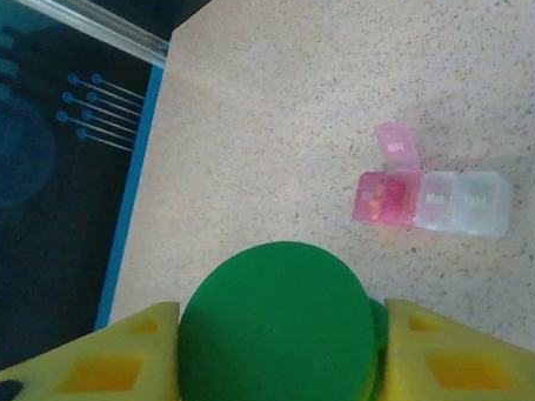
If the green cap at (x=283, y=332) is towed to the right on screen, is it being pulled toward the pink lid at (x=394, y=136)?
yes
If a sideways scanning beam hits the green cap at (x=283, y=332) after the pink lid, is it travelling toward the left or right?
left
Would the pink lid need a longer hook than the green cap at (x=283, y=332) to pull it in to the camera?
yes
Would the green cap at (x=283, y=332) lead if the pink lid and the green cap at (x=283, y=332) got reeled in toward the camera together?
yes
